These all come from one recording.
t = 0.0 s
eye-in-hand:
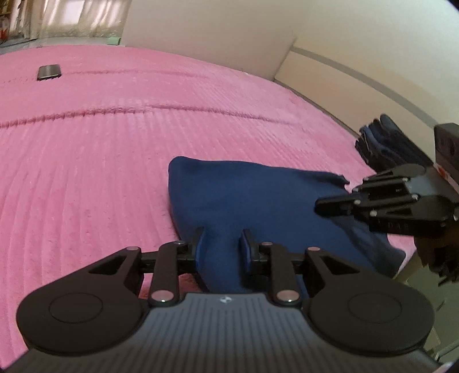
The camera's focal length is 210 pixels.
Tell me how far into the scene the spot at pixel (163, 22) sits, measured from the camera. 1.022 m
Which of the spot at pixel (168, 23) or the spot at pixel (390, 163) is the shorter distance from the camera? the spot at pixel (390, 163)
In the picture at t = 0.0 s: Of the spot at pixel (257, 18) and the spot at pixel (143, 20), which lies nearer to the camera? the spot at pixel (143, 20)
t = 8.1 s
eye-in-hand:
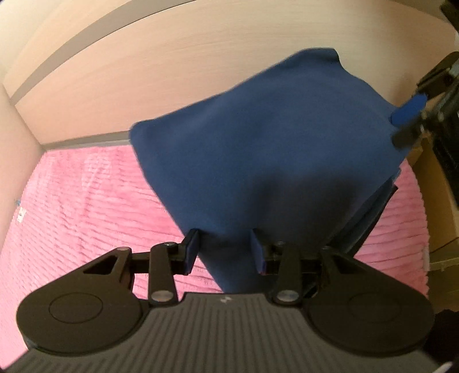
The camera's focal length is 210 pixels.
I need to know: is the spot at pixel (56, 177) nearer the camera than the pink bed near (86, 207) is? no
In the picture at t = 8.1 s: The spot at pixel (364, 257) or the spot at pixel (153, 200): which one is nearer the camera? the spot at pixel (364, 257)
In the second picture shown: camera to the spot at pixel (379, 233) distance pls 0.292 m
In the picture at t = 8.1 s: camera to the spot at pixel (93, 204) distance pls 0.441 m
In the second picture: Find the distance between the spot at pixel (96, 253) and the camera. 0.364 m
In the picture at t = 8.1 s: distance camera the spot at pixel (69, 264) 0.361 m
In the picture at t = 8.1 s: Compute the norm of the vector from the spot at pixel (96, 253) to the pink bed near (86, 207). 0.144 m
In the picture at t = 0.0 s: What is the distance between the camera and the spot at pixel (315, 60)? 1.343 m
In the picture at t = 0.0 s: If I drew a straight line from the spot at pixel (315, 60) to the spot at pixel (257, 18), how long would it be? 0.555 m
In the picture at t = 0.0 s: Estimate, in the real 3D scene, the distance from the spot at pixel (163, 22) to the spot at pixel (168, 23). 0.034 m
